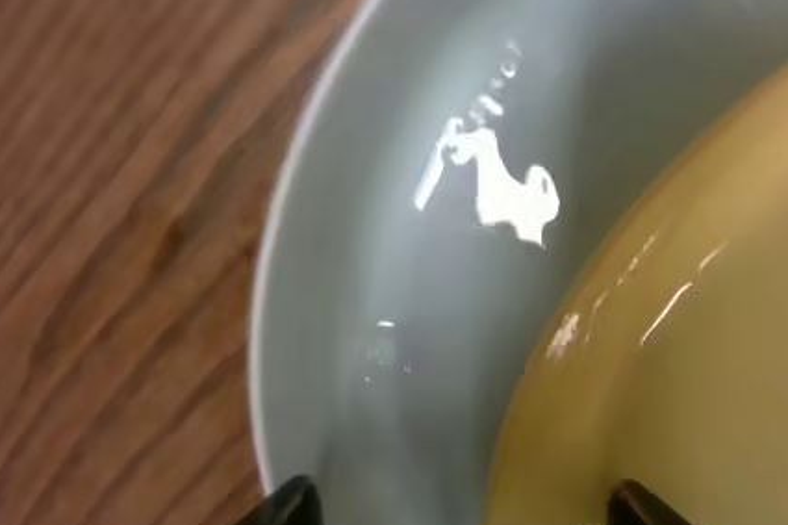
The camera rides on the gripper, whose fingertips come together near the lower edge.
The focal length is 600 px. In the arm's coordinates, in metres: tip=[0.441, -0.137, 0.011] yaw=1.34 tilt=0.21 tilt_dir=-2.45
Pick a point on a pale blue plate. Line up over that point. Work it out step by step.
Pale blue plate: pixel (410, 331)
Going straight down, the gripper lands at: (476, 450)
Error right in the image ~ -0.013 m
Error up in the image ~ 0.023 m
Image right, in the arm's axes = (cos(yaw), sin(yaw)) = (cos(1.34), sin(1.34)) = (0.229, 0.973)
Image up, in the arm's axes = (-sin(yaw), cos(yaw)) = (-0.973, 0.229)
Move = error right * image right + error up * image up = -0.013 * (0.229, 0.973) + 0.023 * (-0.973, 0.229) = (-0.025, -0.007) m
Goal = tip + move = (0.441, -0.137) + (-0.025, -0.007) = (0.416, -0.144) m
Length of the move = sqrt((-0.025)**2 + (-0.007)**2) = 0.026 m
Lined up to begin with (within 0.02 m)? 0.026 >= 0.02, so no
